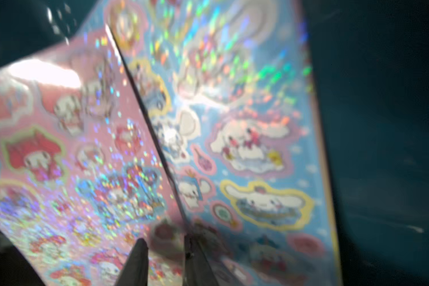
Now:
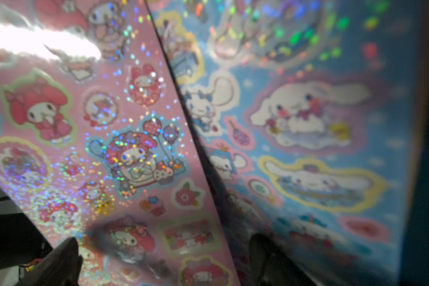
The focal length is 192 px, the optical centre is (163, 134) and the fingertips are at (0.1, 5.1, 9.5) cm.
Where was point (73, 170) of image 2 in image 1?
[63, 207]
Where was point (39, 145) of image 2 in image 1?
[33, 186]
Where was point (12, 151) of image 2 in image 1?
[7, 191]
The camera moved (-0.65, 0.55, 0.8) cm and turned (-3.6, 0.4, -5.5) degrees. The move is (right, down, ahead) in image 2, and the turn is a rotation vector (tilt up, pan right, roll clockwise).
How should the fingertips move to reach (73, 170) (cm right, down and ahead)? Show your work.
Match in image 1: (63, 207)
Lens distortion: small, but non-square pixels can throw off triangulation
Depth by eye ≈ 8.2 cm
Right of the camera ≈ -3.8 cm
Down from the camera ≈ 1.4 cm
Offset = (right, down, depth) − fingertips = (-3.8, 1.4, 8.2) − (0.1, 5.1, 9.5) = (-3.9, -3.7, -1.3) cm
Between the fingers? no
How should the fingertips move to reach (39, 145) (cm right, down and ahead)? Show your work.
Match in image 1: (33, 186)
Lens distortion: small, but non-square pixels can throw off triangulation
Depth by eye ≈ 7.8 cm
Right of the camera = (x − centre x) × depth / focal length = (39 − 163) × 7.8 / 192 = -5.0 cm
Down from the camera = (y − centre y) × depth / focal length = (145 − 134) × 7.8 / 192 = 0.4 cm
Offset = (right, down, depth) − fingertips = (-5.0, 0.4, 7.8) − (0.1, 5.1, 9.5) = (-5.1, -4.7, -1.7) cm
Between the fingers? no
